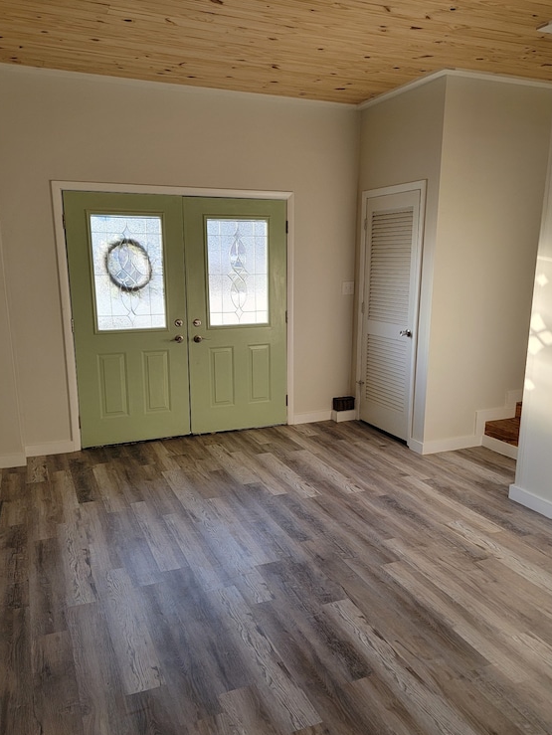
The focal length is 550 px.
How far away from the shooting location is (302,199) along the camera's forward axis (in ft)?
15.9

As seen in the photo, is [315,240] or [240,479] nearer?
[240,479]

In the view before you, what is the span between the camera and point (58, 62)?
3.72 metres

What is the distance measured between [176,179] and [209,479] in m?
2.37

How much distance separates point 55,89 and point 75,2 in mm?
1287

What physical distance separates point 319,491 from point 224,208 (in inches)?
96.2

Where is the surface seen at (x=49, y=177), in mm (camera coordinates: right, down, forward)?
(-1660, -1390, 4033)

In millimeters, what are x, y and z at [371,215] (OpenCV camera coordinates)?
(840, -1338, 4852)

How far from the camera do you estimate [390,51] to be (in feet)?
11.5

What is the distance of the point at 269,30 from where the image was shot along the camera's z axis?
3142mm

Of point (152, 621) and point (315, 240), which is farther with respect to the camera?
point (315, 240)

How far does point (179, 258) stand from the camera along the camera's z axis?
14.7 feet

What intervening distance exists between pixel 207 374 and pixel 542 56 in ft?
10.9

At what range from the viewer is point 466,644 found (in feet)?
7.30

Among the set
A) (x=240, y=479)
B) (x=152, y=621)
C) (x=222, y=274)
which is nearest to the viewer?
(x=152, y=621)

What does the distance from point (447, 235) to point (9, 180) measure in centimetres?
321

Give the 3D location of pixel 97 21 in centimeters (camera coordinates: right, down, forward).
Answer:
(-97, -189, 302)

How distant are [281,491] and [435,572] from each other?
1257 mm

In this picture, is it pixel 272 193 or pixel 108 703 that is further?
pixel 272 193

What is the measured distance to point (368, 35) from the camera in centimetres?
322

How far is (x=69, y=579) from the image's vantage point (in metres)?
2.69

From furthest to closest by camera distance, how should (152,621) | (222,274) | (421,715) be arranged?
(222,274) → (152,621) → (421,715)

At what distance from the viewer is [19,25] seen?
308 cm
